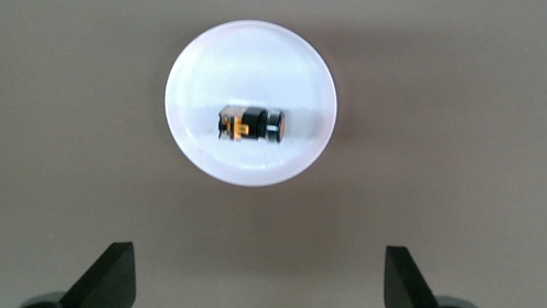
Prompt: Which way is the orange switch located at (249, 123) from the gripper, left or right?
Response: Left, I think.

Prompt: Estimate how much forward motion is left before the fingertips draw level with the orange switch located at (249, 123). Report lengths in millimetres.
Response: 284 millimetres in the pointing direction.

